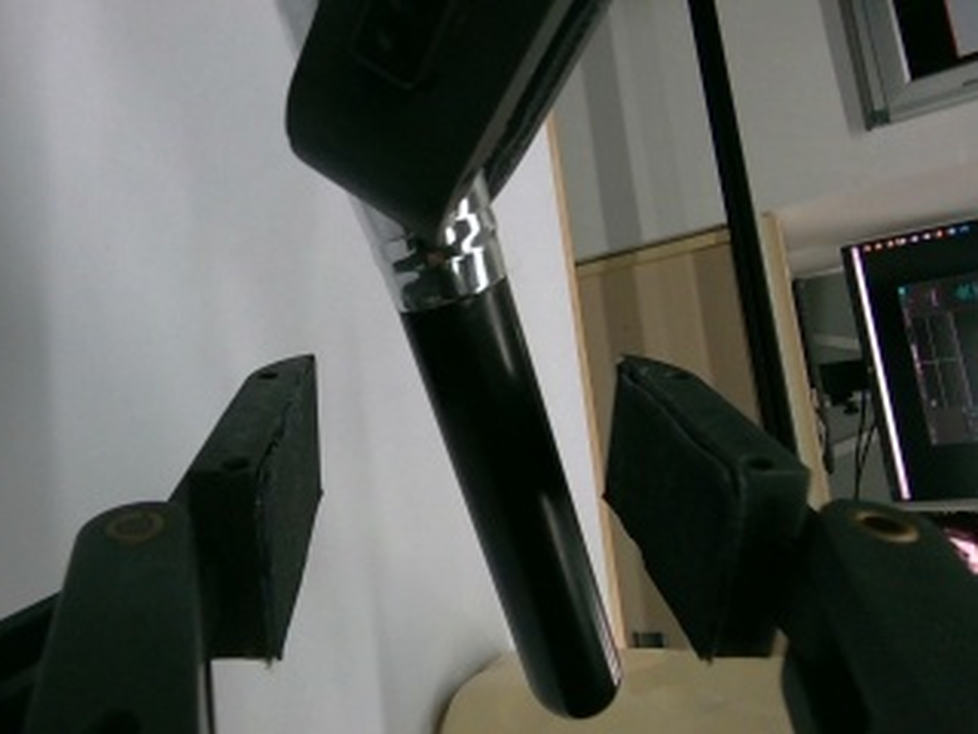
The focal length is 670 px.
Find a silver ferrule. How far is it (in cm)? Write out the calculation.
Location: (441, 270)
Edges: (379, 262), (497, 232)
Span in pixels = √((497 - 379)² + (262 - 232)²) = 122 px
Physical span ≈ 1.7 cm
Depth = focal length · physical span / span in pixels = 670 · 1.7 / 122 = 9.3 cm
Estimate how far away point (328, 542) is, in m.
0.193
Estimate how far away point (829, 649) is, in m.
0.062
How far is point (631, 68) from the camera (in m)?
1.477
